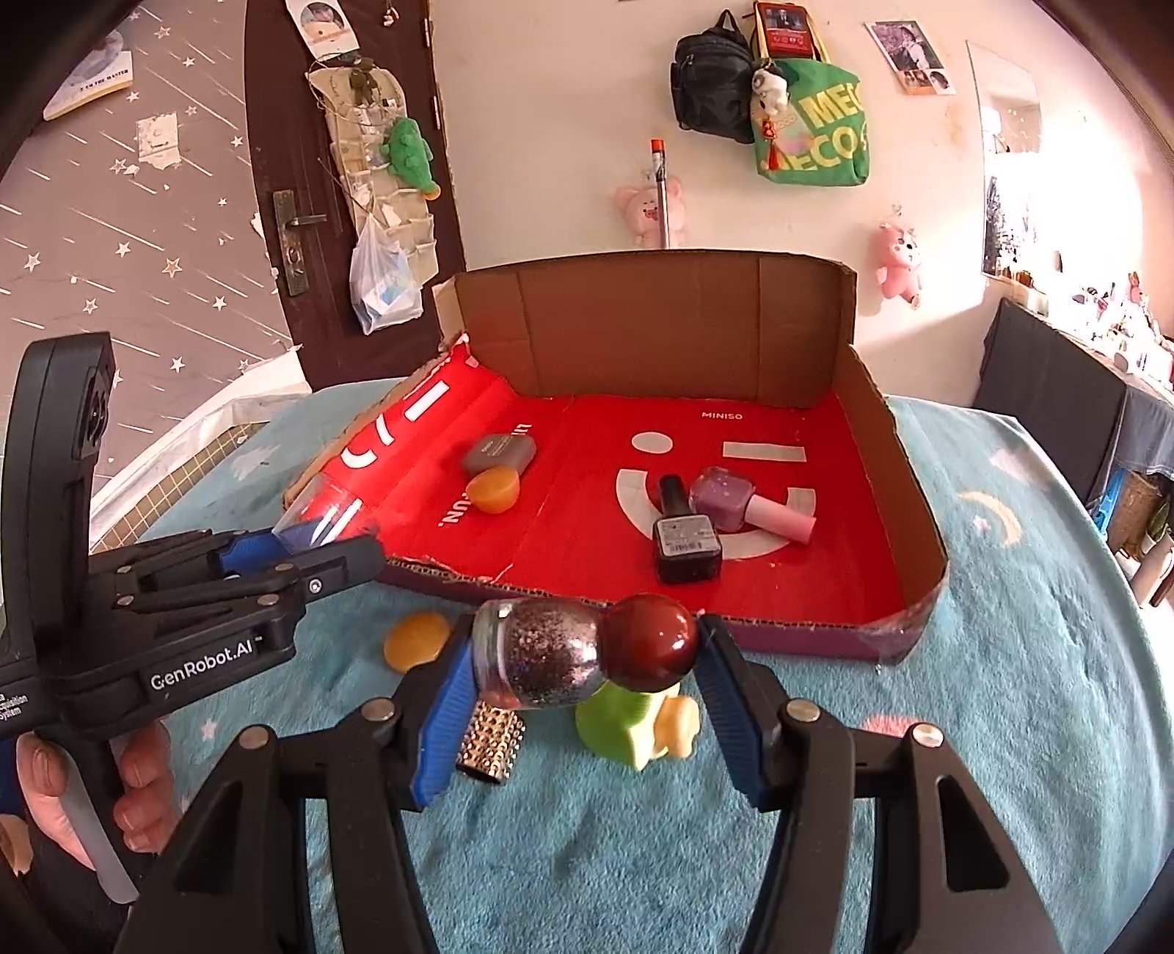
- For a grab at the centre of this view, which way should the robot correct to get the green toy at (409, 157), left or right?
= left
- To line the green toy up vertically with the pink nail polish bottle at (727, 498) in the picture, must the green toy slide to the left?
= no
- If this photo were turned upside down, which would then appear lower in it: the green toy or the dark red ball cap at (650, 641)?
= the green toy
